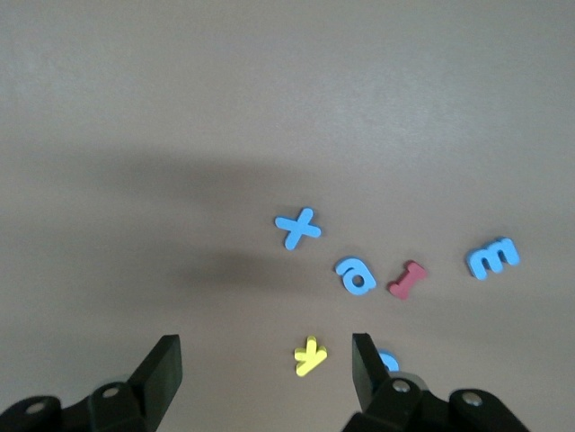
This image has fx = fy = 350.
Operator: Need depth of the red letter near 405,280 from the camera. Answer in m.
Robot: 0.286 metres
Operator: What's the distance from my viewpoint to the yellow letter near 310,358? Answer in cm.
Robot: 30.4 centimetres
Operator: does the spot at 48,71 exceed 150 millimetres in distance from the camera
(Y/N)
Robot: Y
